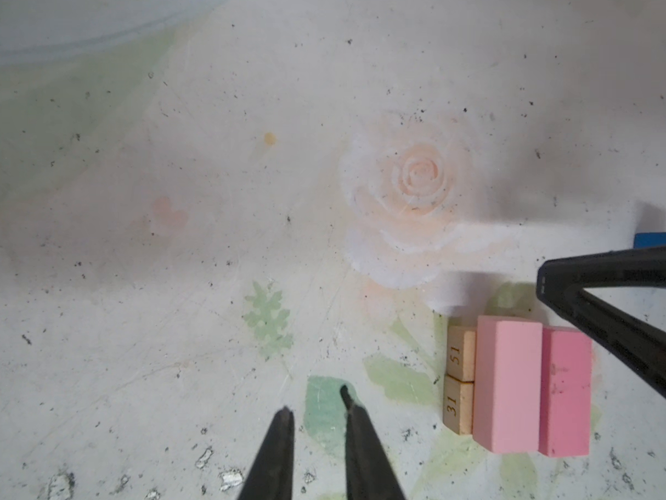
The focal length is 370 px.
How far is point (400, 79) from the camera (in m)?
0.211
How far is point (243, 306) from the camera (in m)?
0.178
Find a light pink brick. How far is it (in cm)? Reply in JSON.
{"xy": [508, 360], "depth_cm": 18.4}
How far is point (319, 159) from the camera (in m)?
0.194
